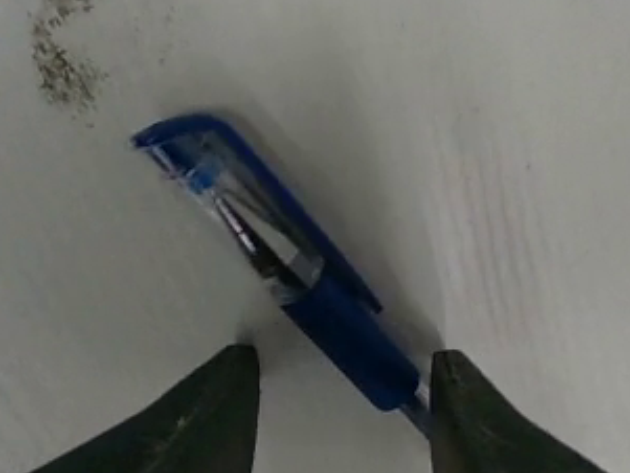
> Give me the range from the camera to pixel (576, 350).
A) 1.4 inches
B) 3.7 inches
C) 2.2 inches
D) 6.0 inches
D)
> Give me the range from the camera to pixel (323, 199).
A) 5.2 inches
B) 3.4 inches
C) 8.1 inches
A)
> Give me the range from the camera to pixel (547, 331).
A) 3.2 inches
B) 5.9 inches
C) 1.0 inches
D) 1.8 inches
B)
